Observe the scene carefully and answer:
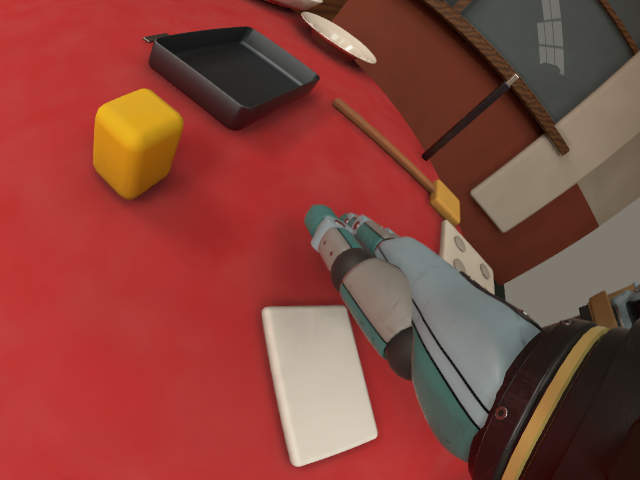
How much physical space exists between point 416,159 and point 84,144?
410mm

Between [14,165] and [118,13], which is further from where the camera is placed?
[118,13]

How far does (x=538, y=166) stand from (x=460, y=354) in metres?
2.087

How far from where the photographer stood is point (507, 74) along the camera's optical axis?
1.285 m

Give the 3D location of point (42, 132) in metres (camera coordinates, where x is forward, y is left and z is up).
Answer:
(0.127, 0.180, 0.070)

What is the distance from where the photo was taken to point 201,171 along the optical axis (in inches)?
7.47

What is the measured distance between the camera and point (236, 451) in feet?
0.378

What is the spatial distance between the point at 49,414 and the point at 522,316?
181 mm

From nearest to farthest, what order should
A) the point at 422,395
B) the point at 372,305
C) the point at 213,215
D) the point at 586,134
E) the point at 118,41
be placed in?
the point at 422,395, the point at 372,305, the point at 213,215, the point at 118,41, the point at 586,134

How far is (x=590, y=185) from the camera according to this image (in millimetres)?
1517

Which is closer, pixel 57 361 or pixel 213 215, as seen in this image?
pixel 57 361

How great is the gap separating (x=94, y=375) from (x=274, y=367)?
90 mm

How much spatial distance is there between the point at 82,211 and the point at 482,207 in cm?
219.1

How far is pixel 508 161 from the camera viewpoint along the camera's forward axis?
1.720 metres

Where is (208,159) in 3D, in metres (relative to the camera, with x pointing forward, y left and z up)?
(0.199, 0.079, 0.057)

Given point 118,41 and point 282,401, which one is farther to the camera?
point 118,41

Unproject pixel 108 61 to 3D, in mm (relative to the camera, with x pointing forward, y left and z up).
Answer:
(185, 186, 157)

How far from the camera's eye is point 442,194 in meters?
0.368

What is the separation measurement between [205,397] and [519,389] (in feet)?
0.423

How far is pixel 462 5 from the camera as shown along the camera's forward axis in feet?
3.973

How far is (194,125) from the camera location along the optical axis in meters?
0.207

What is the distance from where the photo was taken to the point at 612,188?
143.3 cm

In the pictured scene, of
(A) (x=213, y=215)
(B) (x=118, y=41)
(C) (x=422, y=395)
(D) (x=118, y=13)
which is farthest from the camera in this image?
(D) (x=118, y=13)
